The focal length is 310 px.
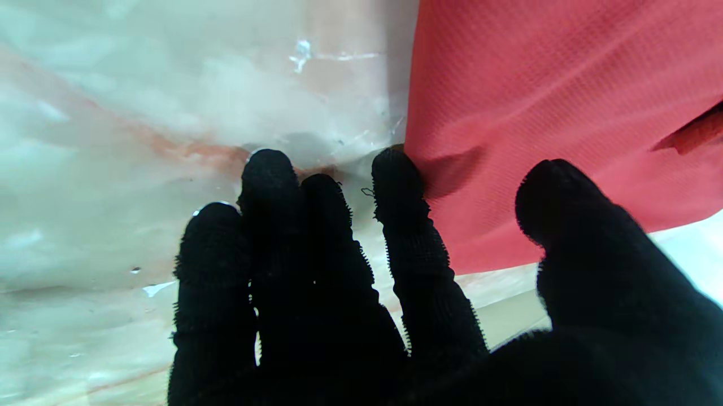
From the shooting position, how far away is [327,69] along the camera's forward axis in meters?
0.092

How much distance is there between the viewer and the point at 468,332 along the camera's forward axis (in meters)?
0.091

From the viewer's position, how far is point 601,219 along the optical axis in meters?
0.064

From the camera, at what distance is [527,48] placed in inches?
3.65

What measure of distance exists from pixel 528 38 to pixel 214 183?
4.47 inches

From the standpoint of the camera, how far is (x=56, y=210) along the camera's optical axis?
0.330ft

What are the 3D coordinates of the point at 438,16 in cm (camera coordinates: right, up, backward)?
(2.0, 5.0, -8.2)

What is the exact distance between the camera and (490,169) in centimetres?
13.4

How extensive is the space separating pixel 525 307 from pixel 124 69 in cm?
52.3

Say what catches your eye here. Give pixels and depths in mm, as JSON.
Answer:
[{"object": "cloth", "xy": [564, 112], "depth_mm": 124}]

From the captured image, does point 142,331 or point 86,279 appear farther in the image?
point 142,331

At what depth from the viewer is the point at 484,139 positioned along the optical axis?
0.388 feet

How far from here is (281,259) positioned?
0.091 m

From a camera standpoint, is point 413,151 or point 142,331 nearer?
point 413,151

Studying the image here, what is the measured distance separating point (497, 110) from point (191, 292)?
0.361 feet

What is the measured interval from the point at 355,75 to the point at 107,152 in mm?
78

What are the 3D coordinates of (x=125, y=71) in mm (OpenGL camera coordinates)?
(-60, 33, -76)

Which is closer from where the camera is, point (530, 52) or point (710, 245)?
point (530, 52)
